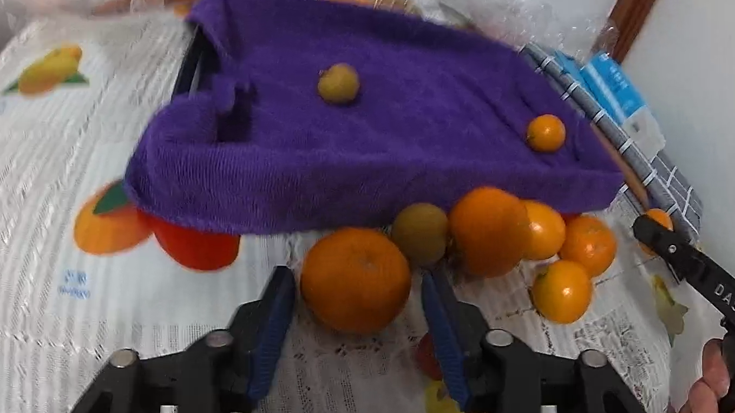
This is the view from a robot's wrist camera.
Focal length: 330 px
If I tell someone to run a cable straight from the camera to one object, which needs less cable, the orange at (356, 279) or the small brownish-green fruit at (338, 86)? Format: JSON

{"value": "the orange"}

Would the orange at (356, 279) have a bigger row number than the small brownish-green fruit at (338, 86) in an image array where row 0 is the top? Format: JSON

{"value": "yes"}

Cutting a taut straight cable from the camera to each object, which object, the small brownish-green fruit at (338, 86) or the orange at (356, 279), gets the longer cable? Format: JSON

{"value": "the small brownish-green fruit"}

